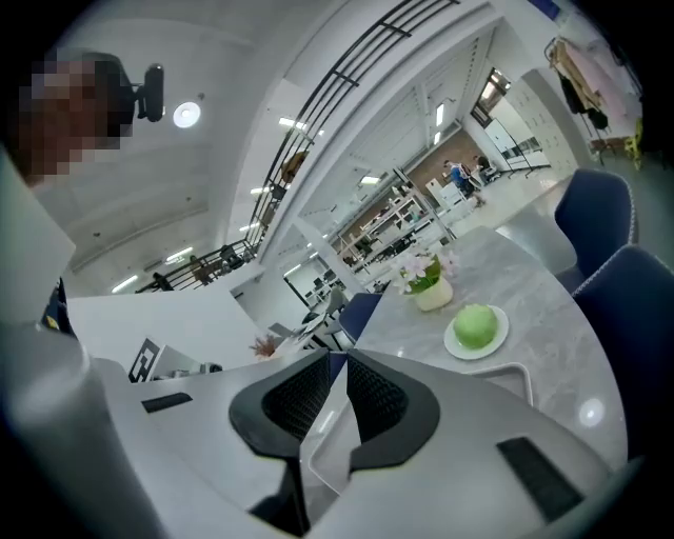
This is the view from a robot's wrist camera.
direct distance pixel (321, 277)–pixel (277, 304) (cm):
280
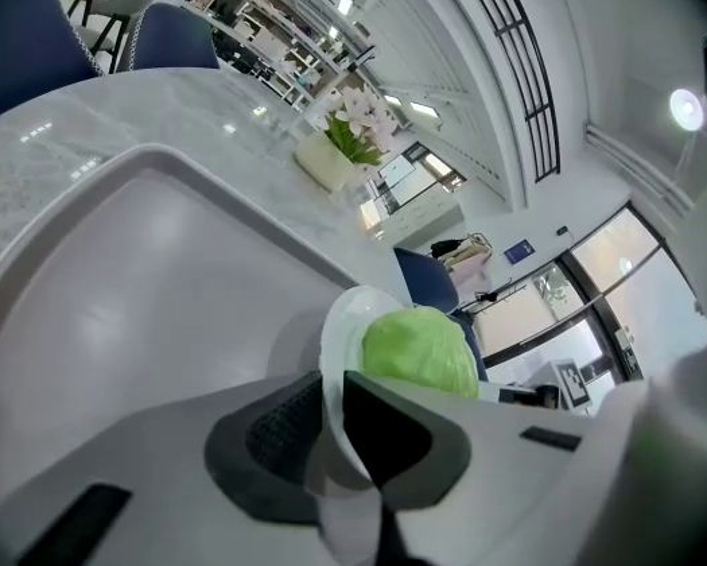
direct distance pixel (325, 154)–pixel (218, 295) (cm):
35
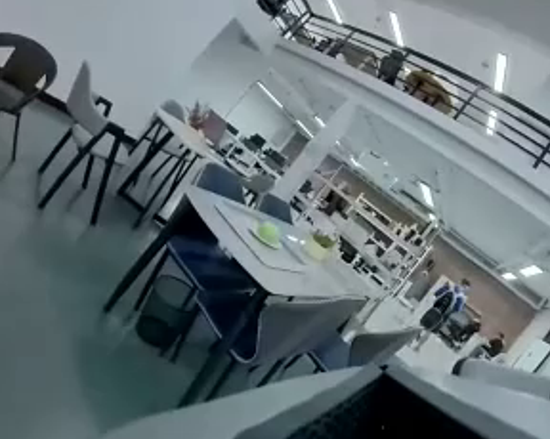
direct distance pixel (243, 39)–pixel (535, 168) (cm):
625
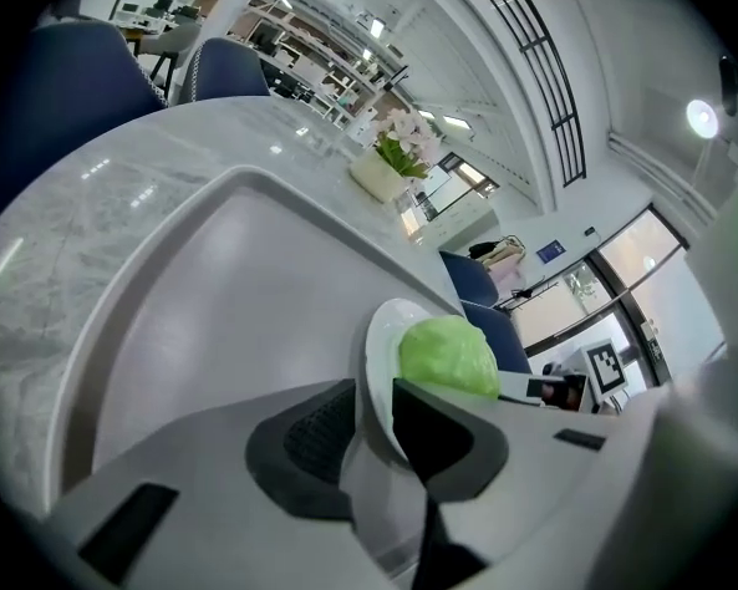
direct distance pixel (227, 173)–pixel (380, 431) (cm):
23
